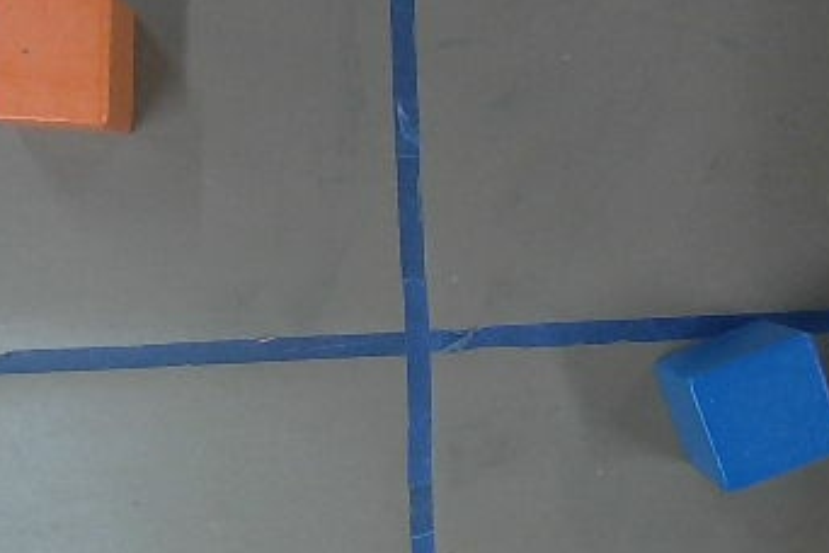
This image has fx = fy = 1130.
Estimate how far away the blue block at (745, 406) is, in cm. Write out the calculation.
Actual size: about 5.8 cm
Edge pixels: (680, 431), (825, 376)
Size in pixels = sqrt((825 - 680)^2 + (431 - 376)^2) = 155 px
Depth = focal length * actual size / size in pixels = 1130 * 5.8 / 155 = 42.3 cm
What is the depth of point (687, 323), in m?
0.470
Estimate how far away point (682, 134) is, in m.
0.457
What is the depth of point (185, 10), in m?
0.451
